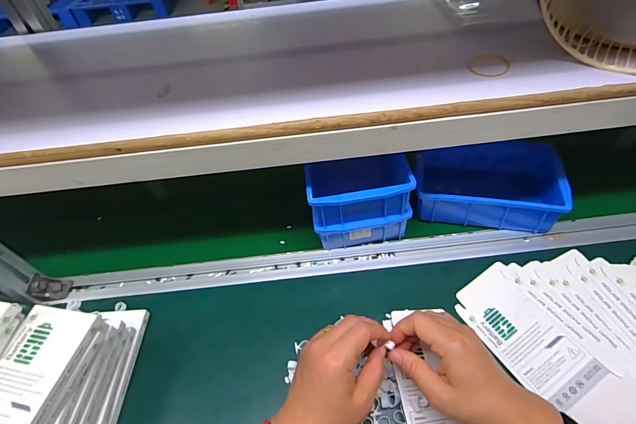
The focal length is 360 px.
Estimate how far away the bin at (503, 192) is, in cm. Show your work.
Edge pixels: (416, 188), (571, 188)
True span ~ 23.4 cm
Span in pixels = 571 - 416 = 155 px
Depth = focal length * true span / span in pixels = 360 * 23.4 / 155 = 54.3 cm
